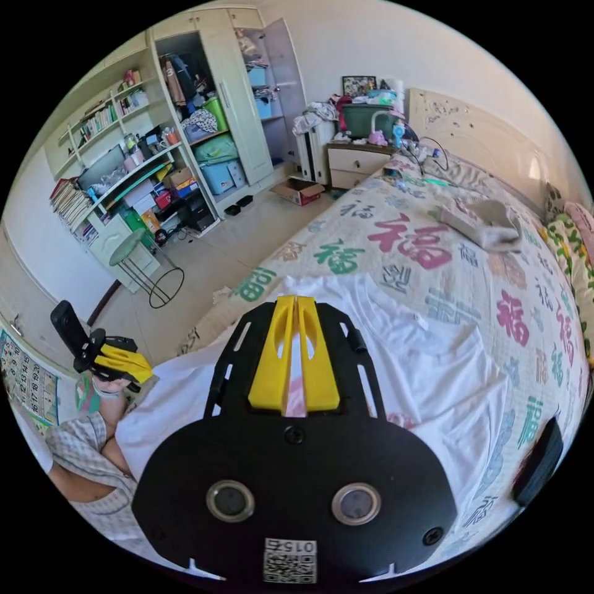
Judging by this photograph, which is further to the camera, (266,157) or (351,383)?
(266,157)

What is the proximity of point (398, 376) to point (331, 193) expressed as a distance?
1599 mm

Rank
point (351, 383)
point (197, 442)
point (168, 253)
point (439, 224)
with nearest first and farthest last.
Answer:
point (197, 442) < point (351, 383) < point (439, 224) < point (168, 253)

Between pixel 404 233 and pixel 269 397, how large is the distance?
468 mm

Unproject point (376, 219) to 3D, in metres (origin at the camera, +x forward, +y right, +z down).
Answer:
(0.423, 0.219, -0.225)

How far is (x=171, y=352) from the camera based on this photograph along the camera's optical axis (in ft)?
2.719

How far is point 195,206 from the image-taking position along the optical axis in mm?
1285

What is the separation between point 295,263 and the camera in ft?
1.214

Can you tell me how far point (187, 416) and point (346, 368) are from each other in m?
0.297

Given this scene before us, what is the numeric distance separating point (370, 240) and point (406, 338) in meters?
0.246

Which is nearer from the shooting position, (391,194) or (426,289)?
(426,289)

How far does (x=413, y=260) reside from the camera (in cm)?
30.9

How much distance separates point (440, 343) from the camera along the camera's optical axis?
210 mm

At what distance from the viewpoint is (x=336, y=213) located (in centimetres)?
47.4

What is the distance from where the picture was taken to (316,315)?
0.323 ft

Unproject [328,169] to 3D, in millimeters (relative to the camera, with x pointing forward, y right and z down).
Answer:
(1259, 271, -1151)

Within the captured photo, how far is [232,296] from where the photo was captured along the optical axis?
0.345m

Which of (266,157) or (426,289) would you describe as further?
(266,157)

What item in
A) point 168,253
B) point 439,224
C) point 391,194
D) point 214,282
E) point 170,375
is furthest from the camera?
point 168,253

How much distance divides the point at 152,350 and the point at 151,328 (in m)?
0.178

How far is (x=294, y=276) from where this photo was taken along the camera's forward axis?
0.345 meters

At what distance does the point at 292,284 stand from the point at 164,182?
6.089 feet

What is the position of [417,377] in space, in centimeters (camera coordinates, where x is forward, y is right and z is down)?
(19.4, 16.9, 10.7)
